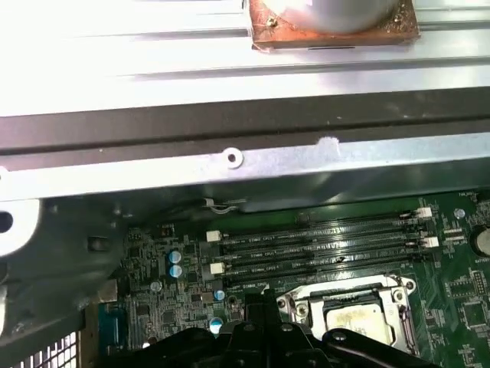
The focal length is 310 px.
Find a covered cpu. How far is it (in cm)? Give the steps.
Position in the image: (348, 317)
Opposite edges: (281, 294), (410, 315)
Span in pixels = √((410 - 281)² + (315 - 294)²) = 131 px
Physical span ≈ 8.9 cm
Depth = focal length × physical span / span in pixels = 310 × 8.9 / 131 = 21.1 cm
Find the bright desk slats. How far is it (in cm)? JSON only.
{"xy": [154, 61], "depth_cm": 25.4}
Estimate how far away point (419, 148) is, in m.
0.073
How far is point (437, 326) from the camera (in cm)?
21.1
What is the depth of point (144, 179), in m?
0.067
